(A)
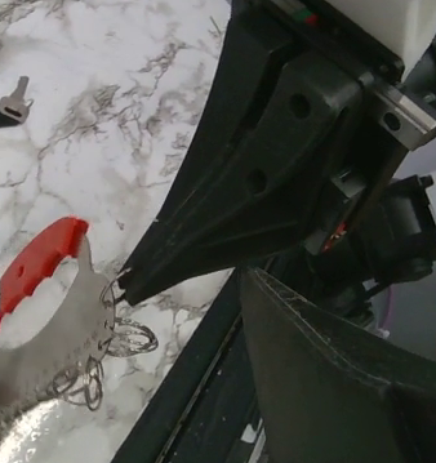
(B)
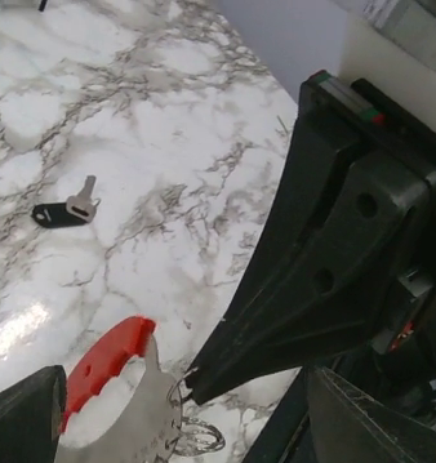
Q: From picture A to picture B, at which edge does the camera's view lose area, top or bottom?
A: bottom
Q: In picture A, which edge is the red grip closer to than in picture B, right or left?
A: left
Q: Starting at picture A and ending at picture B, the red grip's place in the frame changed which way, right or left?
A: right
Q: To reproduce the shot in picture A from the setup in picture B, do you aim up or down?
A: down
